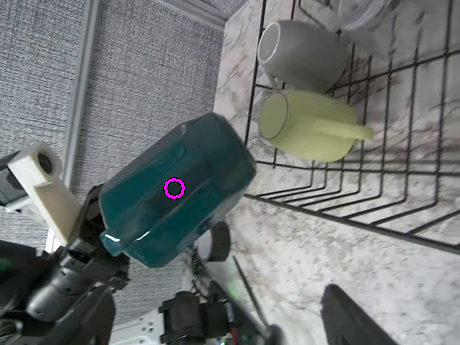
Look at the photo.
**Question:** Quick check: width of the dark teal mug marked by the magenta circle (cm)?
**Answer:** 7.0 cm.

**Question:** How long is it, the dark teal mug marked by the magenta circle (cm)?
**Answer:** 11.6 cm.

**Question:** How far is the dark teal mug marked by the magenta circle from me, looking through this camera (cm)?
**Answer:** 16.2 cm.

